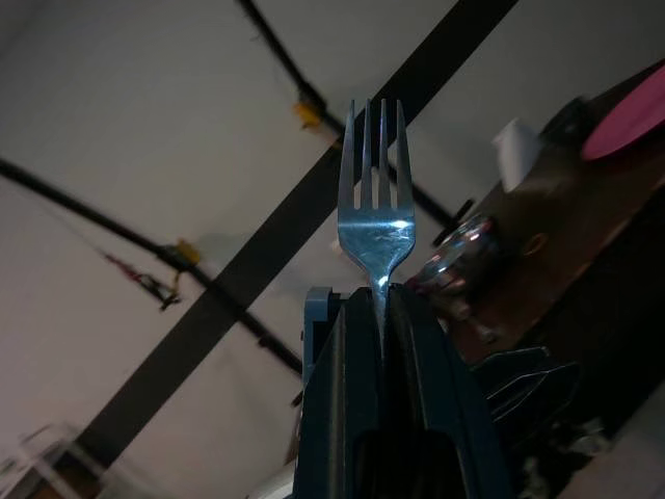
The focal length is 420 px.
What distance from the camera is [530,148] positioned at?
2.744 feet

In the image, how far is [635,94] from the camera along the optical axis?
59.4cm

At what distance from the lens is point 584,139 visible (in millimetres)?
655

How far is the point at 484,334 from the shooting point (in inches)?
18.61

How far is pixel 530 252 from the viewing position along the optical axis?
0.535 m

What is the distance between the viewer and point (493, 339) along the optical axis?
45.0cm

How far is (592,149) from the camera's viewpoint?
0.594 meters

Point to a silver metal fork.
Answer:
[376,235]

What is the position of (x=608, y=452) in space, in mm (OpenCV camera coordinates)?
(612, 464, 941)

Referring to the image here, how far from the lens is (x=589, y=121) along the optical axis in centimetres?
66.2

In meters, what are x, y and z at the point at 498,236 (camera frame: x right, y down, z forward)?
(0.219, -0.010, 0.561)

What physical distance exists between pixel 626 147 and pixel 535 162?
311 mm

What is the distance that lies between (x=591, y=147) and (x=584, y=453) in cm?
75.5
